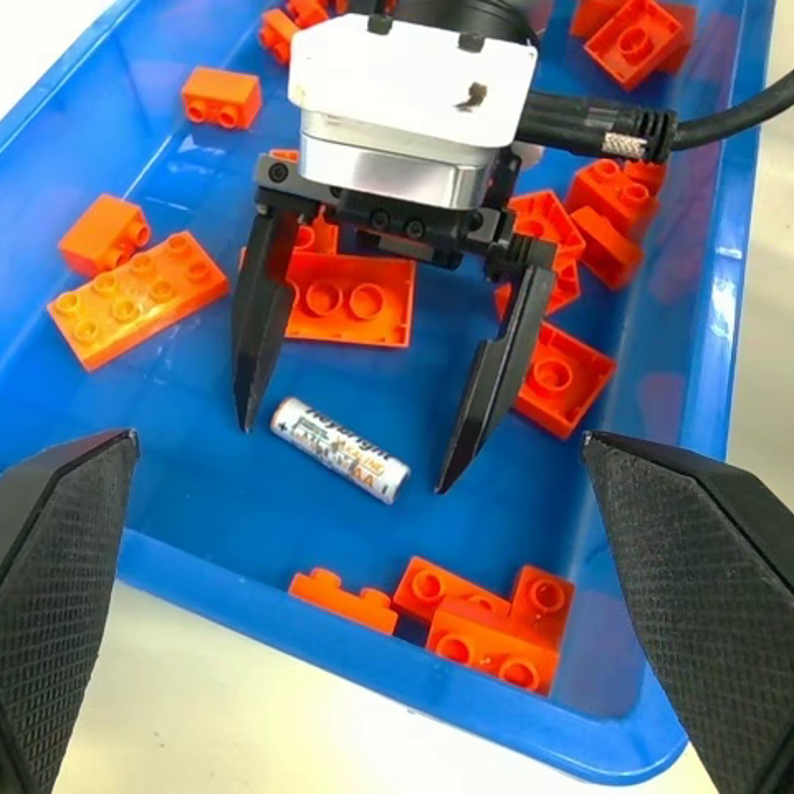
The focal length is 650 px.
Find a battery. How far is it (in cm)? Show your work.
Pixel: (341, 447)
Opposite edges: (274, 411), (400, 487)
Size in pixels = sqrt((400 - 274)^2 + (487 - 411)^2) = 147 px
Actual size ≈ 4.6 cm
Depth = focal length * actual size / size in pixels = 650 * 4.6 / 147 = 20.3 cm
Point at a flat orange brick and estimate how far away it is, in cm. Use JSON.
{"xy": [351, 308], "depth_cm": 22.2}
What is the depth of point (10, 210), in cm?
21.4
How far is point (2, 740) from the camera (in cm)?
6.1
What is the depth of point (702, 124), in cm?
13.3
